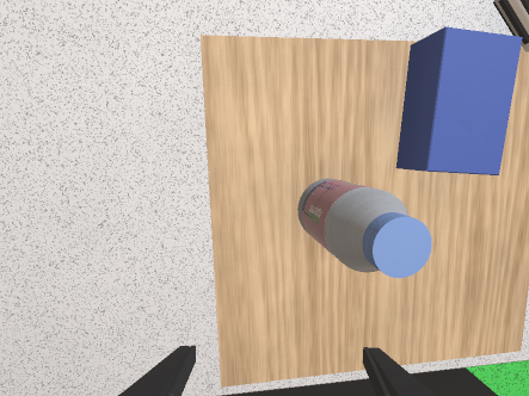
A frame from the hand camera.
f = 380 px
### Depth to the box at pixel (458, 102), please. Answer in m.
Its depth is about 0.25 m.

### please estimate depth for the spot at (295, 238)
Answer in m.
I'd estimate 0.30 m.

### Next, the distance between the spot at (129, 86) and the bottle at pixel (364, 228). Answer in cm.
That's roughly 18 cm.

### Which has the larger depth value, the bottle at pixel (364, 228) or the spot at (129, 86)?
I'd go with the spot at (129, 86).

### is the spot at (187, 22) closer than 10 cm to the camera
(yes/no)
no

